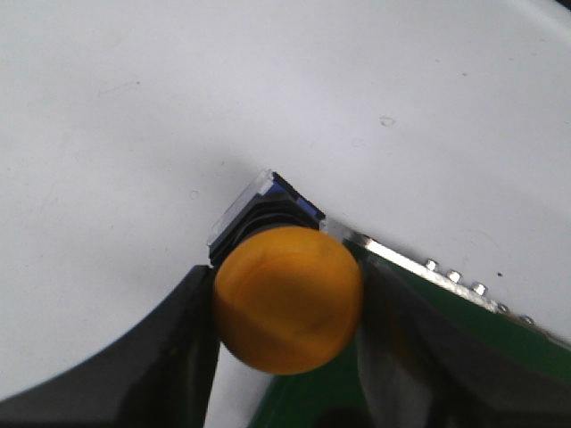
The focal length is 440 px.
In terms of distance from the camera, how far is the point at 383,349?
90mm

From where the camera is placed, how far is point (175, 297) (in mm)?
94

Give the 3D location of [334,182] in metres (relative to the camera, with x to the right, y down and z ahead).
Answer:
(0.030, -0.009, 0.273)

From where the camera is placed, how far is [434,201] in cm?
27.9

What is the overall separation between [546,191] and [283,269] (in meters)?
0.246

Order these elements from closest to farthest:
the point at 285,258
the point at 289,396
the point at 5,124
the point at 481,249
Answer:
1. the point at 285,258
2. the point at 289,396
3. the point at 5,124
4. the point at 481,249

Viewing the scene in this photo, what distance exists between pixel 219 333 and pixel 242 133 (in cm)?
17.8

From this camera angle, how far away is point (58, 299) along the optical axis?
26.3cm

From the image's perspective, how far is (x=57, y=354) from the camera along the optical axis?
265 millimetres

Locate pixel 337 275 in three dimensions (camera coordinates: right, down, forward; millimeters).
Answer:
(13, 19, 108)

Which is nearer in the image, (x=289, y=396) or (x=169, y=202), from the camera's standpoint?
(x=289, y=396)

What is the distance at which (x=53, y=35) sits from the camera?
25.5cm

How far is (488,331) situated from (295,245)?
5.93 inches

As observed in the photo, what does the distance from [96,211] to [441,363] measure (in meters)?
0.238

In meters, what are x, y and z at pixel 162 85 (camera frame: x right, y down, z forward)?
(-0.073, -0.066, 0.262)

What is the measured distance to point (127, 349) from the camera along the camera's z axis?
0.242 feet

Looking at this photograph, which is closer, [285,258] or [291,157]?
[285,258]

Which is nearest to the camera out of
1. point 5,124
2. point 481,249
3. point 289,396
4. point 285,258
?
point 285,258

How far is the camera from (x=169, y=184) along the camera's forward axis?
0.869ft

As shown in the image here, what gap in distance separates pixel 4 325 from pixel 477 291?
289 millimetres

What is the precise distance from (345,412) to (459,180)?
15.6 cm

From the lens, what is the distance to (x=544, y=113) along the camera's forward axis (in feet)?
0.927

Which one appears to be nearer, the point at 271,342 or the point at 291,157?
the point at 271,342
